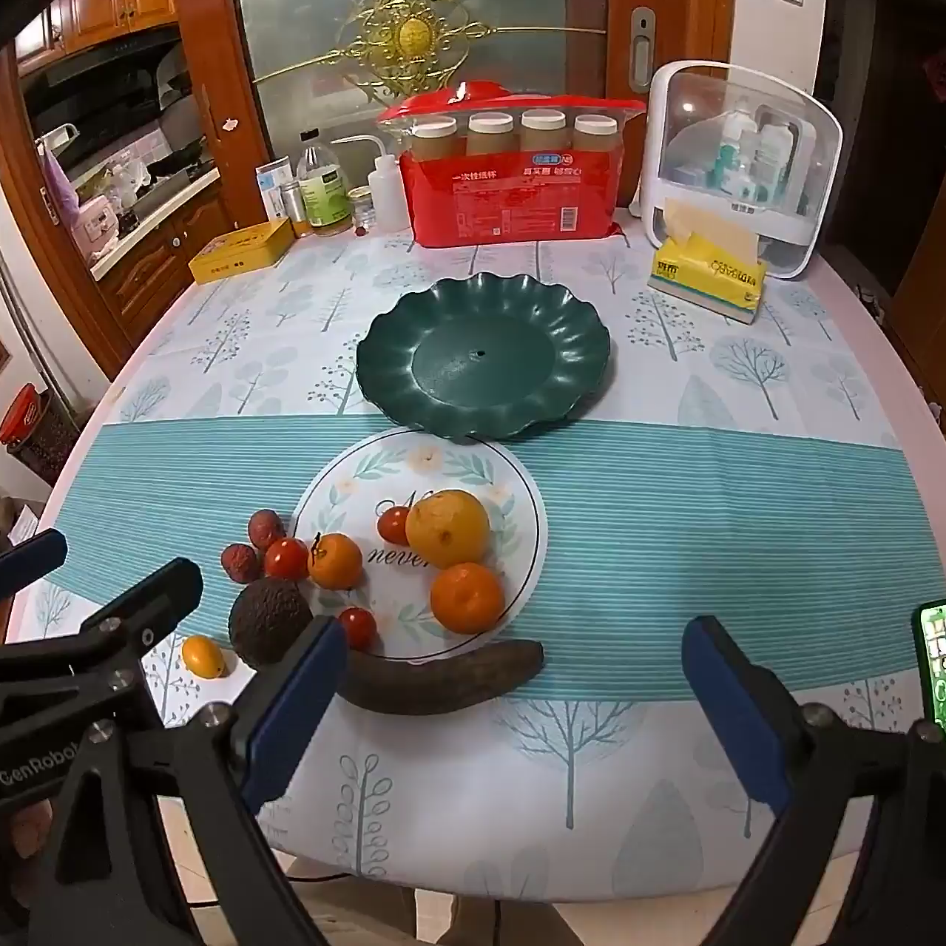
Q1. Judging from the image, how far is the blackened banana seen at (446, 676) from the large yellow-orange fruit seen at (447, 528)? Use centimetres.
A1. 9

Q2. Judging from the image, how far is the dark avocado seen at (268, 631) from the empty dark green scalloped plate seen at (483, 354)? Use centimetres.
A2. 31

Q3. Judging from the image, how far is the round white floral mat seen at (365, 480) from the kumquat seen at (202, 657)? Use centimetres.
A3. 19

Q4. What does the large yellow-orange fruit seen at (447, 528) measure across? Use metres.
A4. 0.05

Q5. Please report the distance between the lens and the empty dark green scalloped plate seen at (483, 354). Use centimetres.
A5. 42

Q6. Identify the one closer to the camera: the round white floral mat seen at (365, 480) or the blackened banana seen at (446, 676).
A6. blackened banana

